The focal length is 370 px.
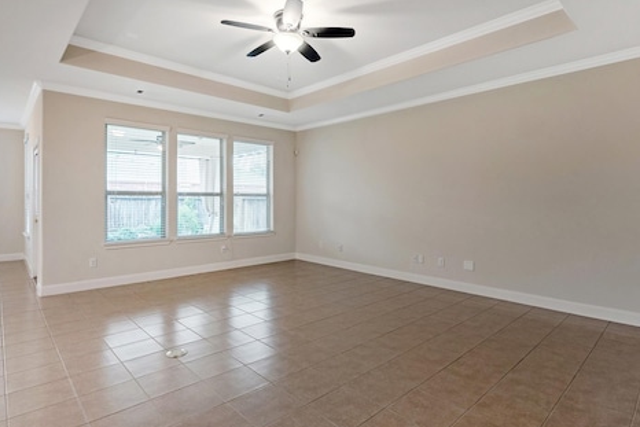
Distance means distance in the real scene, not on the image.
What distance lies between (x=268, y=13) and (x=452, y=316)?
3617 mm

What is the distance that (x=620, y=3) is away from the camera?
9.13 ft

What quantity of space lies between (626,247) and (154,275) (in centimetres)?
592

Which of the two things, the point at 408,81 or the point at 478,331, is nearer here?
the point at 478,331

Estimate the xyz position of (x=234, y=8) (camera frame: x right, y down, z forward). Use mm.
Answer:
(-787, -1868, 3210)

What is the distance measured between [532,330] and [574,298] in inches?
35.5

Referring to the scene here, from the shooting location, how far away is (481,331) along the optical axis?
3.66m

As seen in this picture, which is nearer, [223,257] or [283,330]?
[283,330]

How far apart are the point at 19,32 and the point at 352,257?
5.27 metres

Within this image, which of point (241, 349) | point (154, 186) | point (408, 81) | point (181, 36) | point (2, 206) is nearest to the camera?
point (241, 349)

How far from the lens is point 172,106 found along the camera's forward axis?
5.58m

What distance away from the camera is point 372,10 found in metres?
3.28

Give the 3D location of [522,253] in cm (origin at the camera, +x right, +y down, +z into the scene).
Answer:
(243, 46, 453)

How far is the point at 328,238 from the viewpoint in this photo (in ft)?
22.8

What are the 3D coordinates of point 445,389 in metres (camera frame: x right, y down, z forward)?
(0.84, 1.18, 2.59)

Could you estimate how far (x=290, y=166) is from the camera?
293 inches

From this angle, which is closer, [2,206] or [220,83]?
[220,83]

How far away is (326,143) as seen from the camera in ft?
22.7

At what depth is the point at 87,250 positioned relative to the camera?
4960 mm

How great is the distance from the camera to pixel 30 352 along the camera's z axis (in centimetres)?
305

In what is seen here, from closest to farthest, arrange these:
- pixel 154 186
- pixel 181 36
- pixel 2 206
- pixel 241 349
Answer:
pixel 241 349 → pixel 181 36 → pixel 154 186 → pixel 2 206

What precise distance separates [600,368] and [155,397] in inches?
127

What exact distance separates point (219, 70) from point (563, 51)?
4.04 meters
